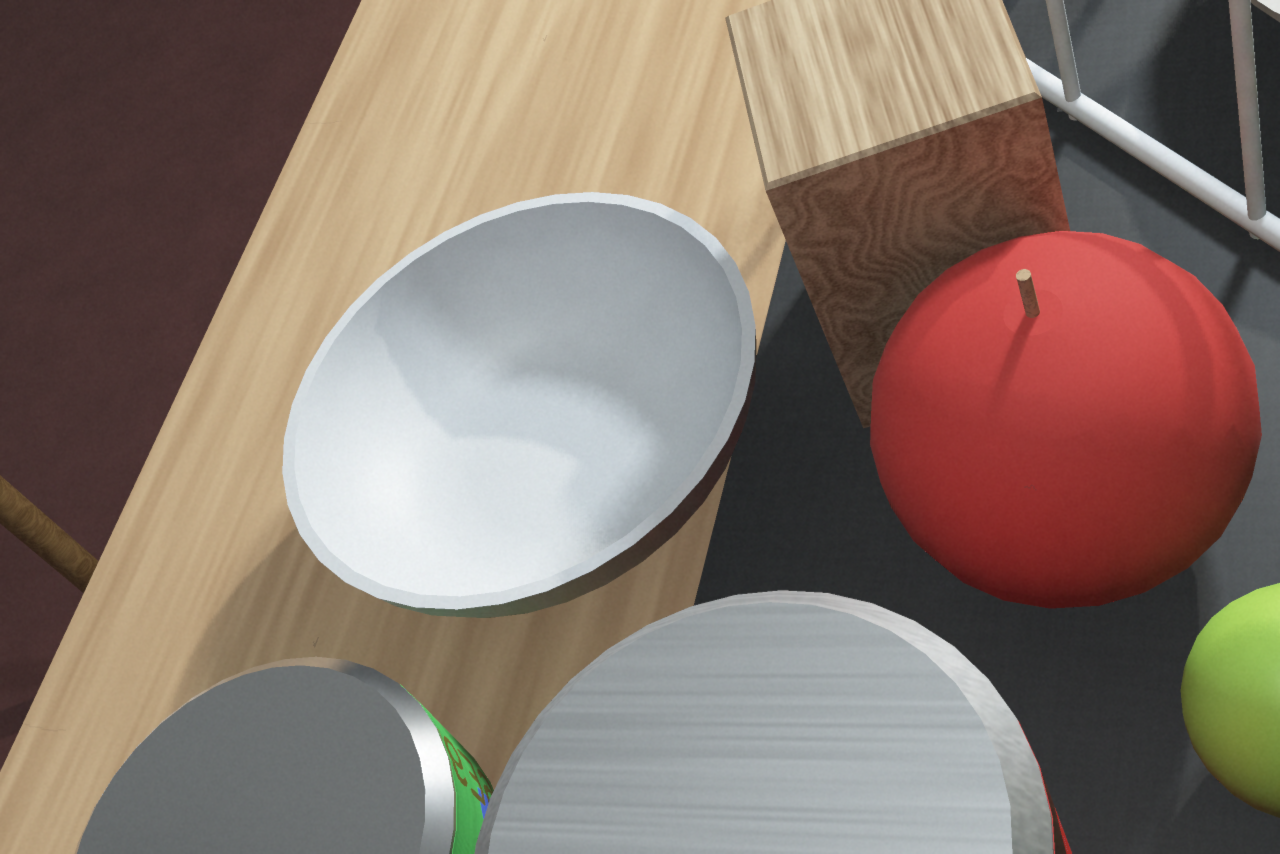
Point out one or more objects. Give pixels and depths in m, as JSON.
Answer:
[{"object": "block", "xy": [891, 152], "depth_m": 0.303}]

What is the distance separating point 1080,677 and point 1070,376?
6.8cm

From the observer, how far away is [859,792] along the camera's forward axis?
0.650ft

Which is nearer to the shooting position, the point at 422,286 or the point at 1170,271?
the point at 1170,271

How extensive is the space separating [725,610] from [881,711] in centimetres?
2.7

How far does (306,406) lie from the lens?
0.386m

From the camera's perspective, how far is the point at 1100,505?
280 mm

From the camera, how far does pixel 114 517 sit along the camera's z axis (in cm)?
163.8

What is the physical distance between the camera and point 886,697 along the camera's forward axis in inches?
8.04

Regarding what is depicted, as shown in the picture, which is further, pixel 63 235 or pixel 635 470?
pixel 63 235

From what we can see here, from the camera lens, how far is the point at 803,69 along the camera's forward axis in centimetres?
32.1

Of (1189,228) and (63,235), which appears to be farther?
(63,235)

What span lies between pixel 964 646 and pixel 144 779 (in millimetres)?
167

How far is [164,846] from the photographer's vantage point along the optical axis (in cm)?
32.4

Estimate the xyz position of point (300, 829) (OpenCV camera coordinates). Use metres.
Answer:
(-0.064, 0.076, 0.315)

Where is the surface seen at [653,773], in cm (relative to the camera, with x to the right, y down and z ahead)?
(0.2, 4.4, 20.9)

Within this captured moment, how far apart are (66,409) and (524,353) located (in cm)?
147.0

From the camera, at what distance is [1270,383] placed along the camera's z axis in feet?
1.110
